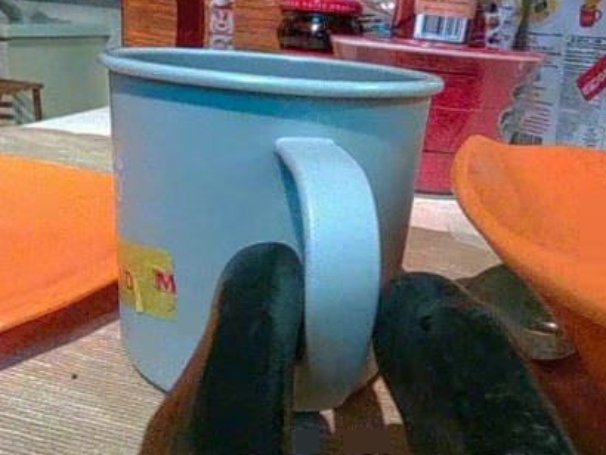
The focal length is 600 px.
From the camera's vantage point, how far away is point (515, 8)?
428 mm

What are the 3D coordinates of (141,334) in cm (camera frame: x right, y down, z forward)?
(-4.0, 2.7, 14.7)

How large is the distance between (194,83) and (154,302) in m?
0.054

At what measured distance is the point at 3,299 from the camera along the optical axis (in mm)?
171

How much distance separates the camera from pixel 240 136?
0.400 feet

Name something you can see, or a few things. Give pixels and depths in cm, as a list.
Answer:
- handle (331, 256): 9.5 cm

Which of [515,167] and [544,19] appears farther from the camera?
[544,19]

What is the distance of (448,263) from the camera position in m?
0.245

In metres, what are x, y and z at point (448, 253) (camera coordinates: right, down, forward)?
(0.062, 0.011, 0.258)

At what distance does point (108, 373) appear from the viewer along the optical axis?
151 mm

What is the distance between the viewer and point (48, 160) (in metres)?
0.355

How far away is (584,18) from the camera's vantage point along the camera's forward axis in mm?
378

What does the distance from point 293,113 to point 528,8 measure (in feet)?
1.294

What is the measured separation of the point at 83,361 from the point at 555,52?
1.192 ft

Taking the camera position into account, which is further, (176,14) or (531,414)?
(176,14)

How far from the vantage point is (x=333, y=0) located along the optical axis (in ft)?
1.373

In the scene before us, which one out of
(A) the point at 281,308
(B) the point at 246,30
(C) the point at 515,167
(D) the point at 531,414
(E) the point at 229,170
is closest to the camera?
(D) the point at 531,414

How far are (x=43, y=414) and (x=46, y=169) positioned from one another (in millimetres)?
175
